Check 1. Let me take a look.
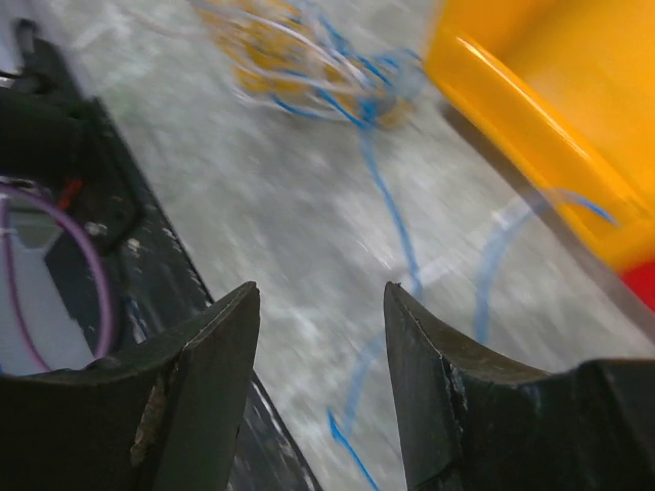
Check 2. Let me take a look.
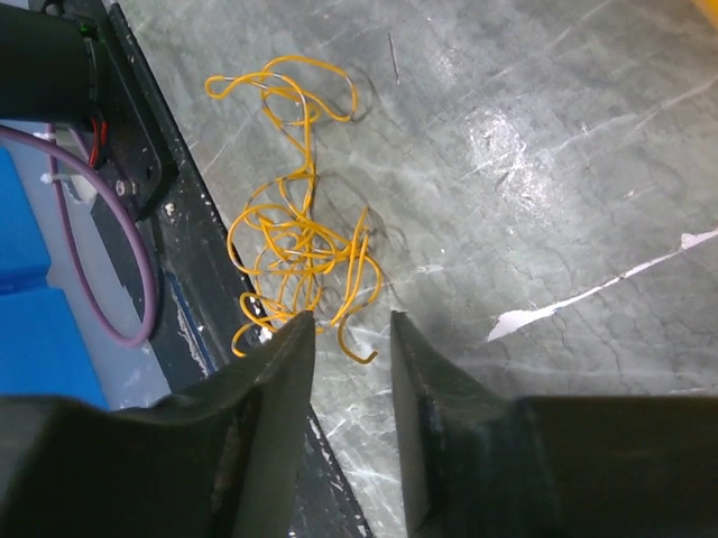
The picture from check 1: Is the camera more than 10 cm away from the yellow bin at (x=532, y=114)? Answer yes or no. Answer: Yes
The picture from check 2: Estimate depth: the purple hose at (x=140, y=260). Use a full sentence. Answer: The camera depth at the purple hose at (x=140, y=260) is 27.2 cm.
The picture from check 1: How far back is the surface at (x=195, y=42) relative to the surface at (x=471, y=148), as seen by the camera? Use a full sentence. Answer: The front-to-back separation from the surface at (x=471, y=148) back to the surface at (x=195, y=42) is 7.9 cm.
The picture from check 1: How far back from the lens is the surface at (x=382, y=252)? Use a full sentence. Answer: The surface at (x=382, y=252) lies at roughly 22.1 cm from the camera.
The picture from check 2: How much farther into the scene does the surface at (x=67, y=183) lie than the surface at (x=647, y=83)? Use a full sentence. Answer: The front-to-back separation from the surface at (x=647, y=83) back to the surface at (x=67, y=183) is 22.8 cm.
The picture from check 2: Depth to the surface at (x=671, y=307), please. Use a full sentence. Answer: In camera coordinates, the surface at (x=671, y=307) has a depth of 12.0 cm.
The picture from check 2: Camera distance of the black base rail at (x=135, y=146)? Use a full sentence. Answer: Along the camera's viewing axis, the black base rail at (x=135, y=146) is 26.0 cm out.
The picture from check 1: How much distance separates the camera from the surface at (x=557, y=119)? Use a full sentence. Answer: The surface at (x=557, y=119) is at a depth of 14.9 cm.
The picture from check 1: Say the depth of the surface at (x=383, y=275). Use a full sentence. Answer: The surface at (x=383, y=275) has a depth from the camera of 22.0 cm.
